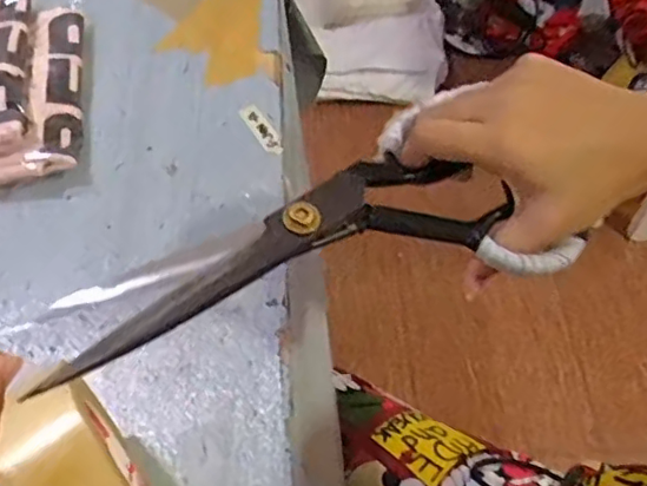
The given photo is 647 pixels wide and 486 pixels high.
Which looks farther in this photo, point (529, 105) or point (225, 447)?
point (225, 447)

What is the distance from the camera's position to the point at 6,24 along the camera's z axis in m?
0.627

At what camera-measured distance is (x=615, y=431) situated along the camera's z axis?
1118 millimetres

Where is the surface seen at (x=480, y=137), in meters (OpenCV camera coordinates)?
(0.076, -0.051, 0.329)

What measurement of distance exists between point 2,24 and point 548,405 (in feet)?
3.207

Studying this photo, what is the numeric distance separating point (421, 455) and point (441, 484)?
2.8 centimetres

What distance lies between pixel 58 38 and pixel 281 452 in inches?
17.73

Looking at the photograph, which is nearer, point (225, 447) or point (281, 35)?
point (225, 447)

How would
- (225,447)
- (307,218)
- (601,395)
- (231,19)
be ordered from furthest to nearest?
1. (601,395)
2. (231,19)
3. (225,447)
4. (307,218)

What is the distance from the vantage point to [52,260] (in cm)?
52.5

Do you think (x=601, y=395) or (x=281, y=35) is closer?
(x=281, y=35)

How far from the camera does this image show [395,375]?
1.206 metres

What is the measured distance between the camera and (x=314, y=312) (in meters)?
0.544

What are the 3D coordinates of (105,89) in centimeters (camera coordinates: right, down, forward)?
(-20.5, -14.5, 63.2)

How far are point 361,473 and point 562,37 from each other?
1332 mm

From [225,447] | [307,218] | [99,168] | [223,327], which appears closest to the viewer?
[307,218]

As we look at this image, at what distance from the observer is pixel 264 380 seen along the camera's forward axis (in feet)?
1.516

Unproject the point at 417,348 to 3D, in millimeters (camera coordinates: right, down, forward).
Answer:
(165, 185, 1183)

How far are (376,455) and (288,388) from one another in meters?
0.147

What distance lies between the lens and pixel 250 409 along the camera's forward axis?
450 millimetres

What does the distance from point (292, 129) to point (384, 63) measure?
1015 mm

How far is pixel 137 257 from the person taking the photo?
1.730ft

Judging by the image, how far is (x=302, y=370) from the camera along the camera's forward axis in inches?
18.94
